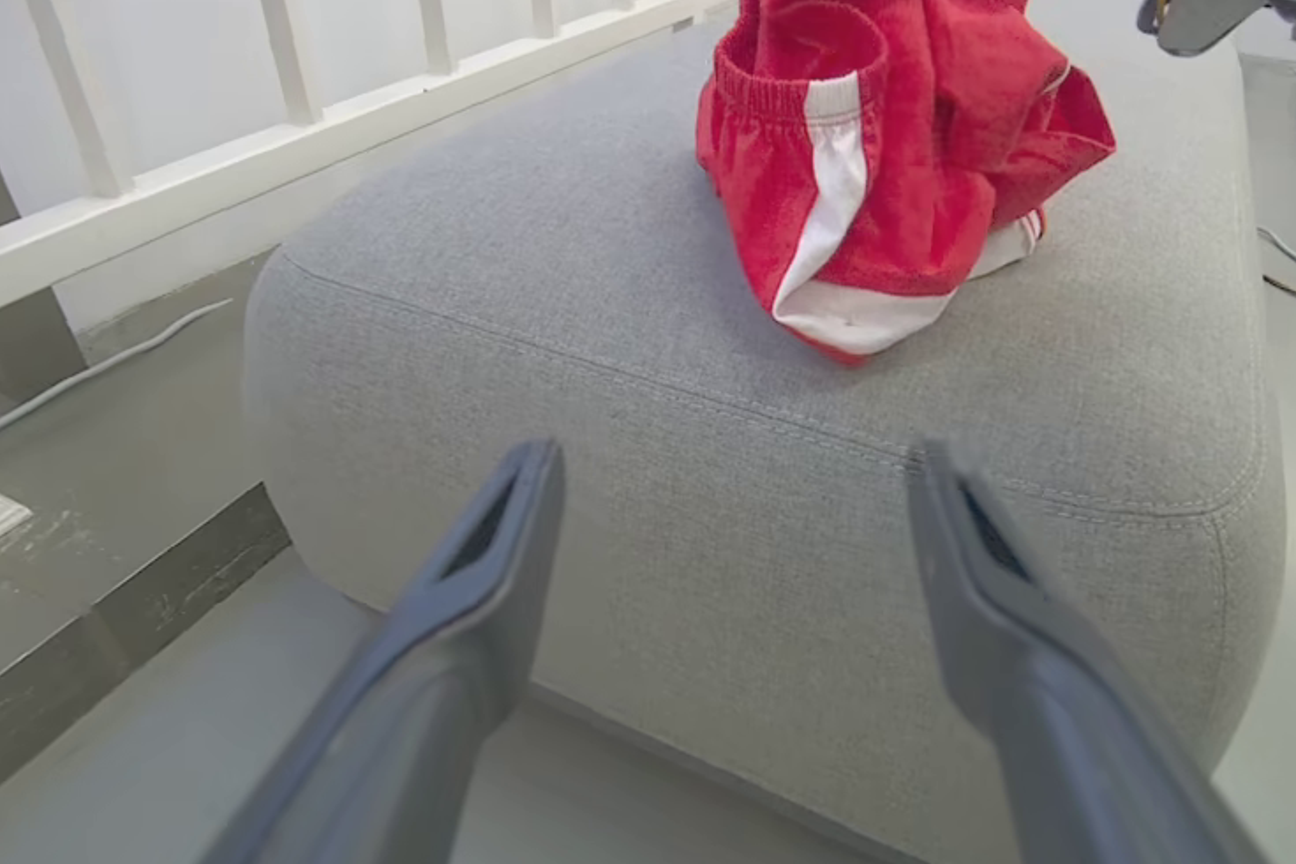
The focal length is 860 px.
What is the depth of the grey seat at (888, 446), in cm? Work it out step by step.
Physical size ~ 51.4 cm
Edge pixels: (281, 510), (1272, 406)
Size in pixels = sqrt((1272 - 281)**2 + (510 - 406)**2) = 996 px
Depth = focal length * physical size / size in pixels = 860 * 51.4 / 996 = 44.4 cm
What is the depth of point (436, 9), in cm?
85.7
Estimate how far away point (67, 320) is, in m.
0.792
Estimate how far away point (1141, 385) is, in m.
0.353
